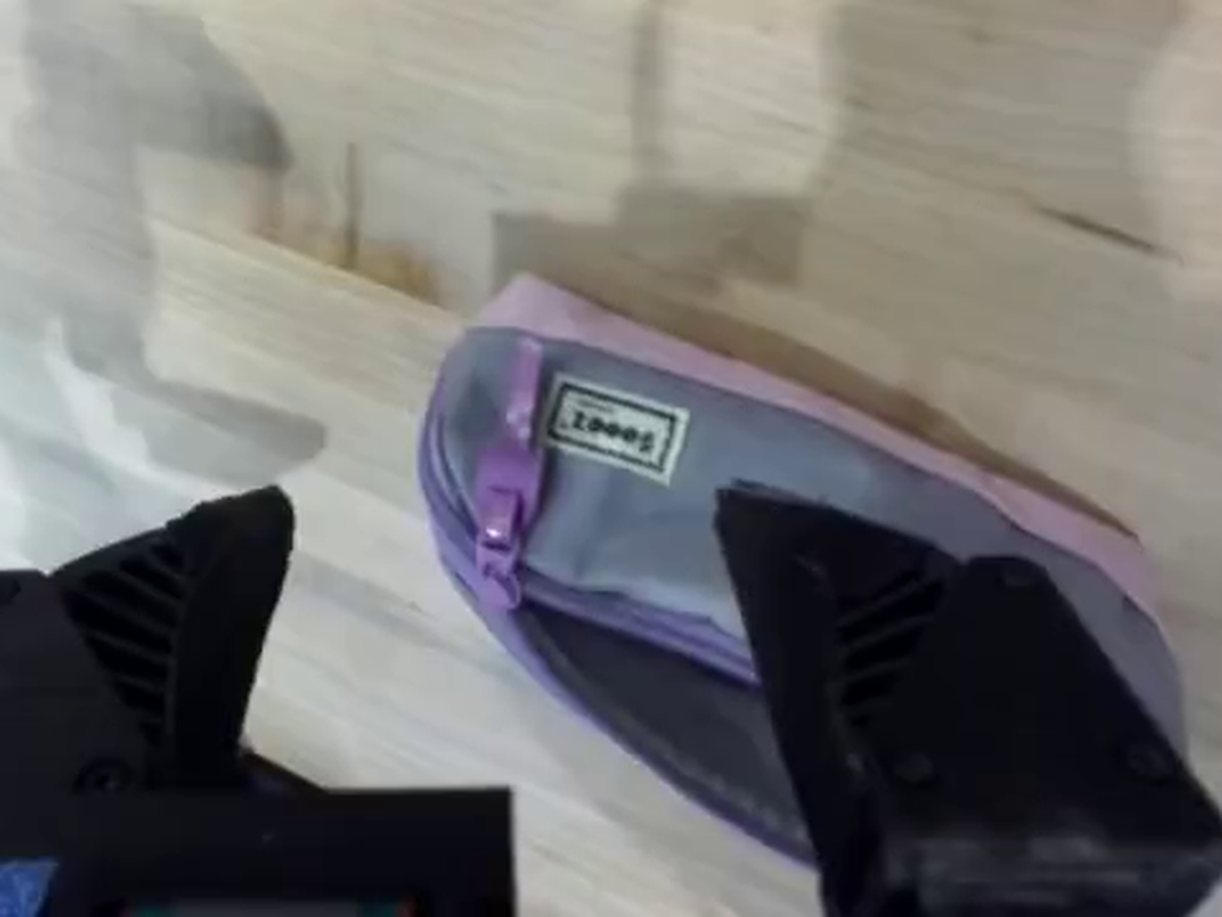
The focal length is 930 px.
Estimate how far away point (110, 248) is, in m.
0.37
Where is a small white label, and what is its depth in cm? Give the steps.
Position in the image: (607, 424)
Endpoints: (548, 409), (679, 448)
Apparent span = sqrt((679 - 548)**2 + (448 - 409)**2) = 137 px
Actual span ~ 3.8 cm
Distance = focal length * actual span / apparent span = 930 * 3.8 / 137 = 25.8 cm
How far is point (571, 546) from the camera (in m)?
0.25
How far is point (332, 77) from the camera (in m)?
0.30
